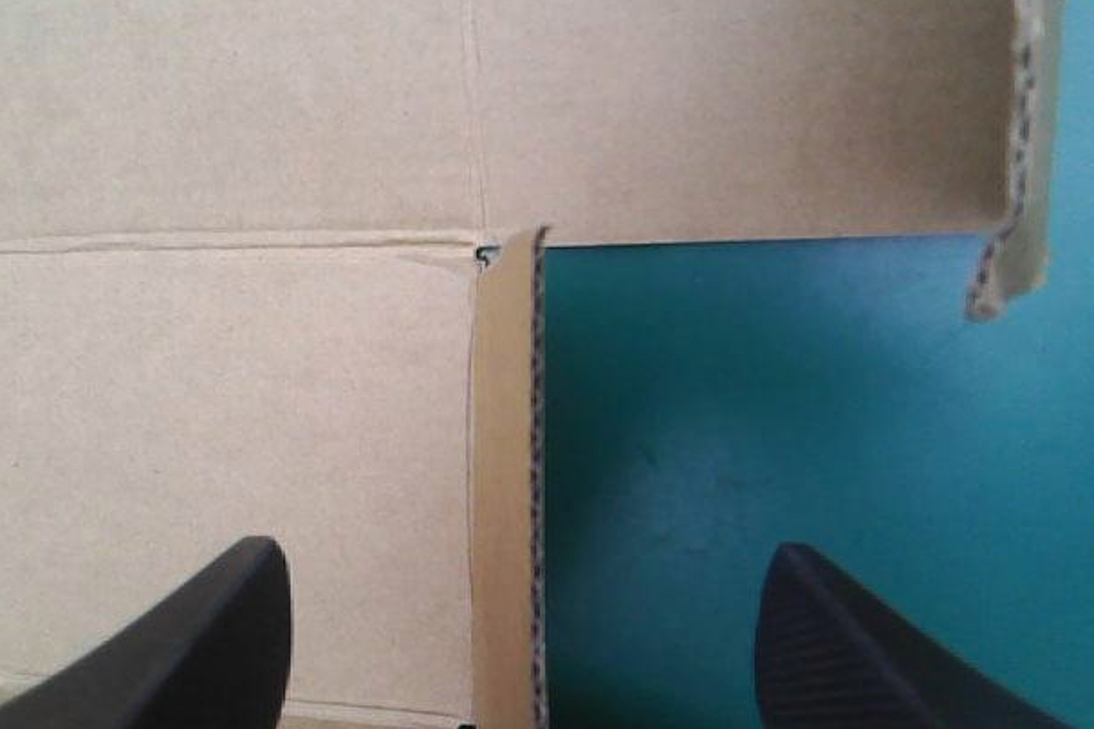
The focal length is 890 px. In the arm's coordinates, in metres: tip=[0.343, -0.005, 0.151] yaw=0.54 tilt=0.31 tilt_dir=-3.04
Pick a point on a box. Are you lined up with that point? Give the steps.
Box: at (224, 322)
Where the gripper would land: (610, 450)
Gap right in the picture ≈ -0.089 m
Gap up in the picture ≈ 0.022 m
Picture right, in the arm's axes = (cos(yaw), sin(yaw)) = (cos(0.54), sin(0.54)) = (0.858, 0.514)
Picture up, in the arm's axes = (-sin(yaw), cos(yaw)) = (-0.514, 0.858)
Move = gap right × picture right + gap up × picture up = -0.089 × (0.858, 0.514) + 0.022 × (-0.514, 0.858) = (-0.088, -0.027) m
Target = tip + move = (0.343, -0.005) + (-0.088, -0.027) = (0.255, -0.032) m
Distance to move = √((-0.088)² + (-0.027)²) = 0.092 m
Lined up (within 0.02 m)? 0.092 ≥ 0.02, so no
